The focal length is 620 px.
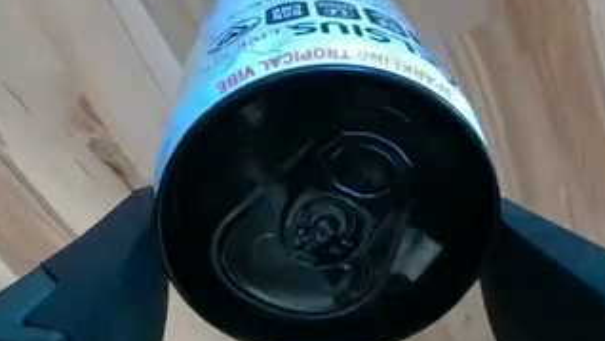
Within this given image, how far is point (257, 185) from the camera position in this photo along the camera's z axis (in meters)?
0.097

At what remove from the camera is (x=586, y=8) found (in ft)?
0.844

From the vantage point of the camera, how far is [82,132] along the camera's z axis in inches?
10.80

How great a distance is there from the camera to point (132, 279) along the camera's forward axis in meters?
0.081

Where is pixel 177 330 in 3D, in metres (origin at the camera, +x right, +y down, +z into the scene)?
(-0.067, 0.085, 0.337)

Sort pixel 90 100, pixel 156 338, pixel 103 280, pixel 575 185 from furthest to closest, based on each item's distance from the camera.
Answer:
pixel 575 185 → pixel 90 100 → pixel 156 338 → pixel 103 280

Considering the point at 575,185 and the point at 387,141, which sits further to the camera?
the point at 575,185

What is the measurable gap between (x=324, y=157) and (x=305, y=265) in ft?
0.063

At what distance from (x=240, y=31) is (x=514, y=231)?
0.055 m

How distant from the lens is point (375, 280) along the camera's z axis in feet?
0.342

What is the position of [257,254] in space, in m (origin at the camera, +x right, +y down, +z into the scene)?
(-0.007, 0.013, 0.102)

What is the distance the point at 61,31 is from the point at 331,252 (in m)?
0.196

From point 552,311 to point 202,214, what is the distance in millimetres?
52

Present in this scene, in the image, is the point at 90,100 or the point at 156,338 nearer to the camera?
the point at 156,338

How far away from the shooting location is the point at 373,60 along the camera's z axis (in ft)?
0.296

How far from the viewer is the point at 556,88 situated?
27.6cm

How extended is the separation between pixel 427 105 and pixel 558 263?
0.091 ft

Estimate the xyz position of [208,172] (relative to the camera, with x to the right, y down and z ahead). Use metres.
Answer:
(-0.015, 0.000, 0.095)

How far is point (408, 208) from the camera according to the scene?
9.9cm

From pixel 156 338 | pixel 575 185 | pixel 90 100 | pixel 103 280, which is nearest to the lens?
pixel 103 280

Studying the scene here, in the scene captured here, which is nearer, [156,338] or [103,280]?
[103,280]

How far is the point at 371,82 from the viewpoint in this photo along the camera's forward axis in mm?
90

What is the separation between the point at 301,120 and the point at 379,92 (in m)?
0.012
